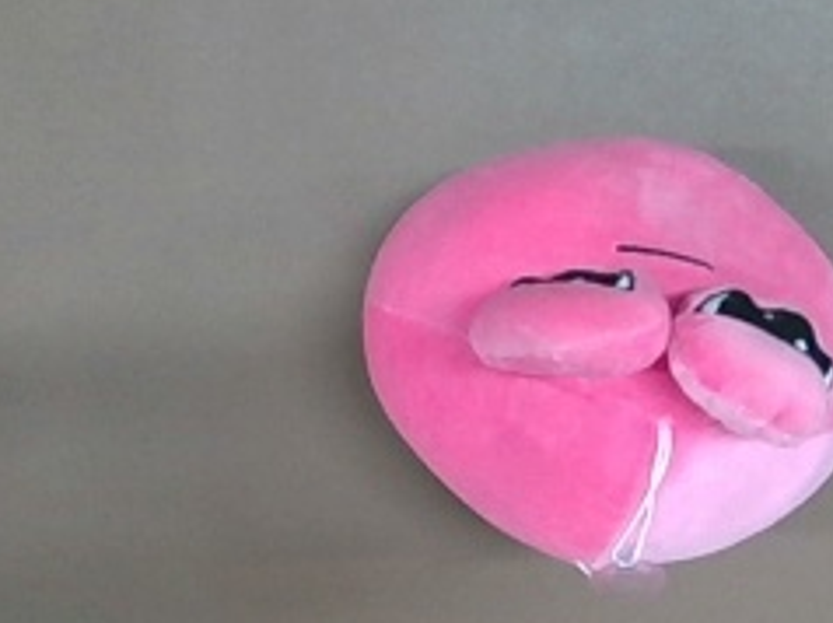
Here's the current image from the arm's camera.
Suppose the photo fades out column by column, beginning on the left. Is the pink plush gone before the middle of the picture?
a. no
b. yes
a
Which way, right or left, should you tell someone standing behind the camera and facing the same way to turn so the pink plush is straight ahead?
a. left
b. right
b
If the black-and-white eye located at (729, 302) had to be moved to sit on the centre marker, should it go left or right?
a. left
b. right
a
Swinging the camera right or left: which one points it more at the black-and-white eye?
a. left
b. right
b
